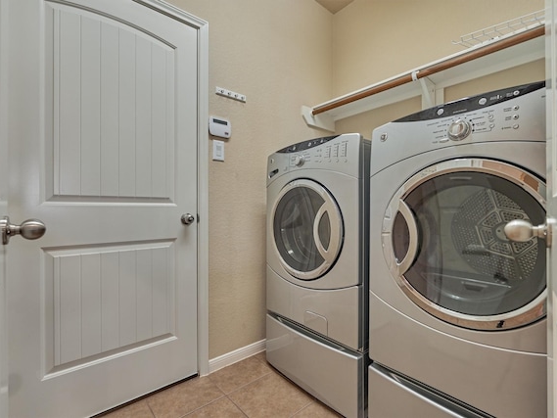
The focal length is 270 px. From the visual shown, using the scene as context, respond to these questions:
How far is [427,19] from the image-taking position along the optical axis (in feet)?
5.66

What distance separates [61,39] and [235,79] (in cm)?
85

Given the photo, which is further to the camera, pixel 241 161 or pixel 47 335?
pixel 241 161

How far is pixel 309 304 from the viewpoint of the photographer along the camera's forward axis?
1.34m

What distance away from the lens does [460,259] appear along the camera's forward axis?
0.91 m

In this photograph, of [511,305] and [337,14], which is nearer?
[511,305]

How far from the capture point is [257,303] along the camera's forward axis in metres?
1.77

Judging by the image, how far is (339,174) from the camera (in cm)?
121

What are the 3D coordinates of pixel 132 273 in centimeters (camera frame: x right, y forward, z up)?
(-70, 131, -31)

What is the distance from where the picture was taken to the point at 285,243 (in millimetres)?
1536

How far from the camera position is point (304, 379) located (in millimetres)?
1355

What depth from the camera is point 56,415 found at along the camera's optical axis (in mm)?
1135

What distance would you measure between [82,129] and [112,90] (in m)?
0.23

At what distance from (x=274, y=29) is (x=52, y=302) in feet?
6.59

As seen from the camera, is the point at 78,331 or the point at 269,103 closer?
the point at 78,331

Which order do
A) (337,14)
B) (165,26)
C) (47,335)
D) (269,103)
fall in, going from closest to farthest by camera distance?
(47,335) < (165,26) < (269,103) < (337,14)

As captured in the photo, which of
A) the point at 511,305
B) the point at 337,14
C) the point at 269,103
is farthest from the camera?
the point at 337,14

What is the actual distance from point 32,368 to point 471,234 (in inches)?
67.0

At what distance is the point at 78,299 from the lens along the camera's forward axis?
1.17m

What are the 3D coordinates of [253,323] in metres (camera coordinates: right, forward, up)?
(-0.16, 1.75, -0.73)

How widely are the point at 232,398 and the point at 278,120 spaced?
5.42ft

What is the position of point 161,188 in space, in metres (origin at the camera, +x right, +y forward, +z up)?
(-0.60, 1.39, 0.10)

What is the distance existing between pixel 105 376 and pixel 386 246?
4.47 ft
